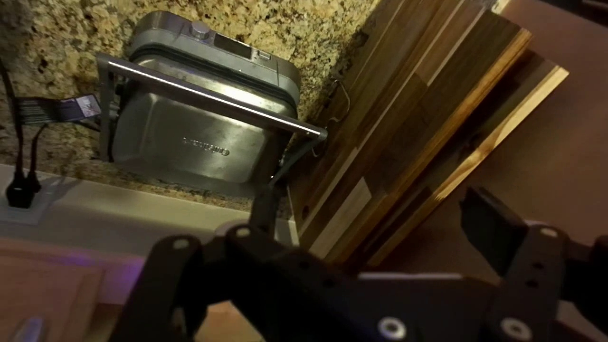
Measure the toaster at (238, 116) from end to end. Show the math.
Real size ~ 32.7 cm
Edges: (99, 78), (322, 139)
Apparent size = sqrt((322 - 99)**2 + (139 - 78)**2) = 231 px
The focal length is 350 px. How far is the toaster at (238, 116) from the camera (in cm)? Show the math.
Distance from the camera = focal length * real size / apparent size = 350 * 32.7 / 231 = 49.5 cm
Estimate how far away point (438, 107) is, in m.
0.445
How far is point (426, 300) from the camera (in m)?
0.088
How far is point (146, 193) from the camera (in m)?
0.709
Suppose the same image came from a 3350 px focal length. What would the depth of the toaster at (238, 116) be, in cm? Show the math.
Distance from the camera = focal length * real size / apparent size = 3350 * 32.7 / 231 = 474.2 cm
